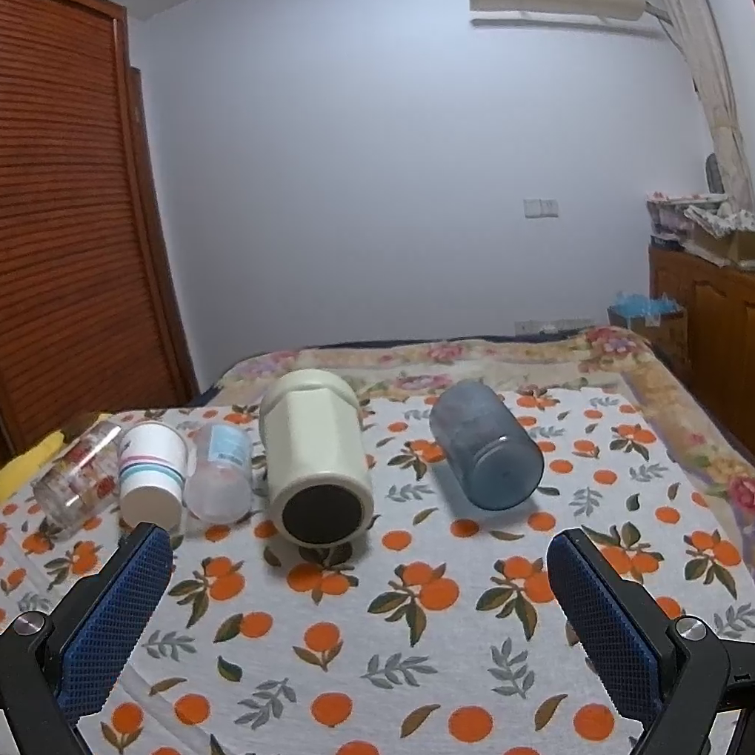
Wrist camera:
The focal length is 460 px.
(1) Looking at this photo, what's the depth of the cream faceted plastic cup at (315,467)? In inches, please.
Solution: The cream faceted plastic cup at (315,467) sits about 11.3 in away.
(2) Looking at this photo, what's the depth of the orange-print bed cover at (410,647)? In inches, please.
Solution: The orange-print bed cover at (410,647) sits about 8.8 in away.
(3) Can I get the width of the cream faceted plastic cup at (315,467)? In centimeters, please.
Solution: Close to 6.8 cm.
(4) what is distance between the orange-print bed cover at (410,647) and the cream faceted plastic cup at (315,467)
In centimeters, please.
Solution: Approximately 12.6 cm.
